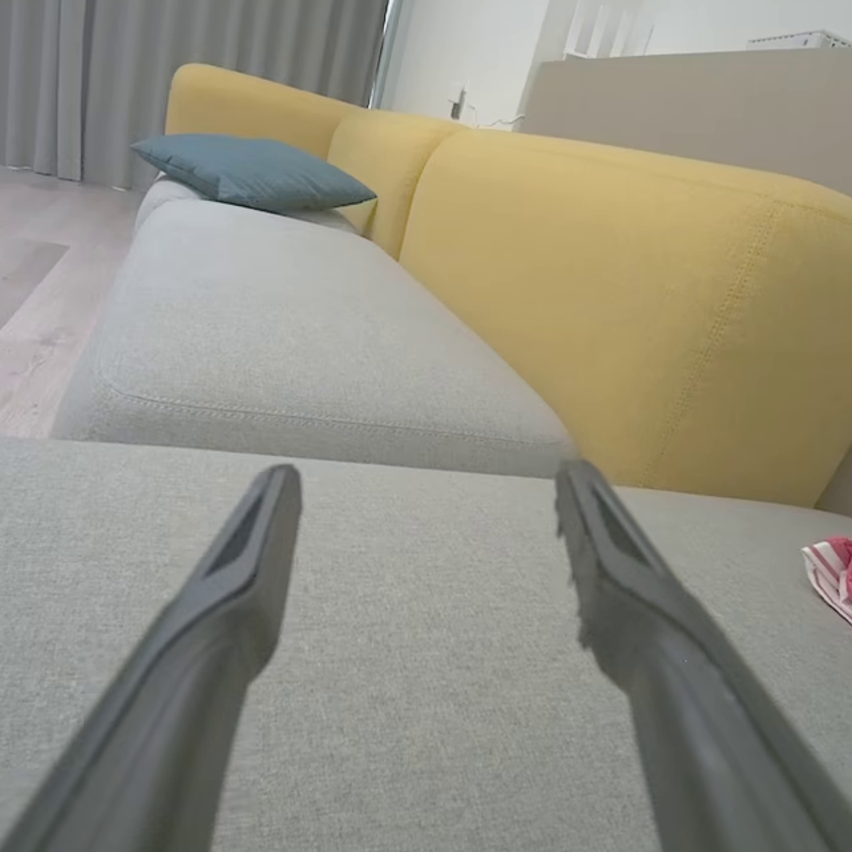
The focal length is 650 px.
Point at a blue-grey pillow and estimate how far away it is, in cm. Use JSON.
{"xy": [255, 173], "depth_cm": 160.9}
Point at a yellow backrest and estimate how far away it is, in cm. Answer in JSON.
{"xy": [686, 289], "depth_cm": 70.9}
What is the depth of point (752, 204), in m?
0.69
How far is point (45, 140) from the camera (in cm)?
316.0
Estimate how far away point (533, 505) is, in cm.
49.6
